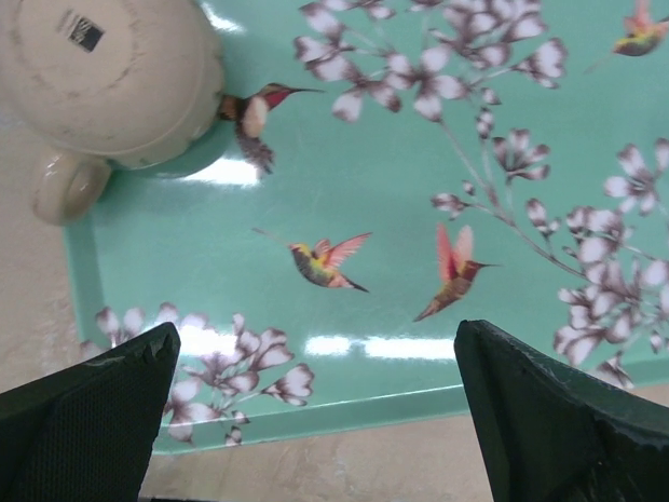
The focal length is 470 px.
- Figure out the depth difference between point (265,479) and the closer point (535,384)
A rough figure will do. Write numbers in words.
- Twenty-two centimetres
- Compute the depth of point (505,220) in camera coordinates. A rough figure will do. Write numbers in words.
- Thirty-one centimetres
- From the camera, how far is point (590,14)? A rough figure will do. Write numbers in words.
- Thirty centimetres
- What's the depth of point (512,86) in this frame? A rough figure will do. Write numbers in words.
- Thirty centimetres
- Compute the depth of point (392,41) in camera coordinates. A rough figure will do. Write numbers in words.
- Twenty-nine centimetres
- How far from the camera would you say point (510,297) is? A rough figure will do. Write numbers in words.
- Thirty-two centimetres
